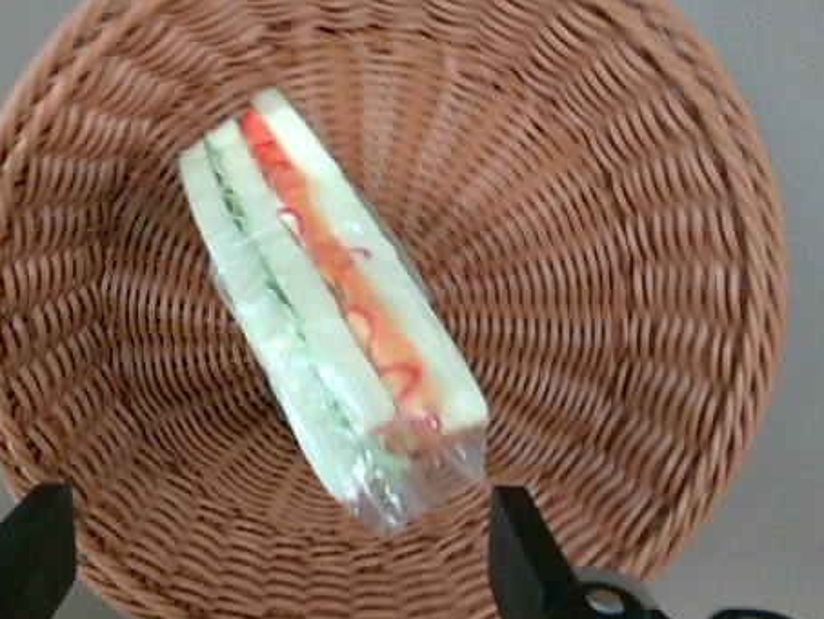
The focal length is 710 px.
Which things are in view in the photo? A wrapped sandwich, a round wicker basket, a grey surface and black gripper fingers are in view.
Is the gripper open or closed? The gripper is open.
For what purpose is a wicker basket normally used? Holding or carrying items
distance from camera to the basket at (626,97)? No need to be exact. Reply in plain English. About 25 centimeters from the camera.
I need to line up with the basket at (626,97). How far sideways? No need to be exact. Reply in plain English. Around 11 centimeters right.
Up or down in the image to point at the basket at (626,97)? Reply in plain English. Up, as the camera sees it.
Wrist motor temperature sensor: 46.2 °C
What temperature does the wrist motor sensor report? The wrist motor sensor reports a temperature of 46.2 °C.
